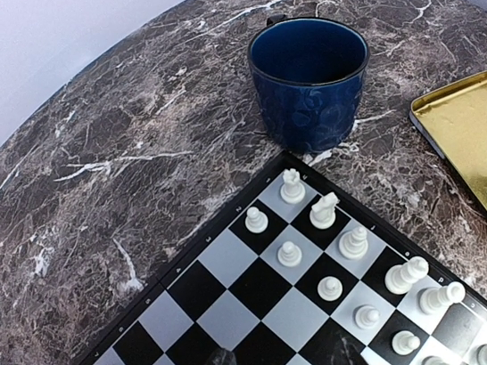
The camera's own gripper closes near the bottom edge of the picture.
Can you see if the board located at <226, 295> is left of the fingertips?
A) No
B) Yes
B) Yes

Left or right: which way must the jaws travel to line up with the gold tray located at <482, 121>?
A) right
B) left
A) right

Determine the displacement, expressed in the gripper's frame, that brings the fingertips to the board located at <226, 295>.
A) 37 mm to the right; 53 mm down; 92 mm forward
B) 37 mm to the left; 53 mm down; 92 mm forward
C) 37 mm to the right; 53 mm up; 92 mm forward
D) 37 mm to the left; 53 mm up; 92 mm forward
B) 37 mm to the left; 53 mm down; 92 mm forward

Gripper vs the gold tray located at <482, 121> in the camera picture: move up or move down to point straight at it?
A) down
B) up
B) up

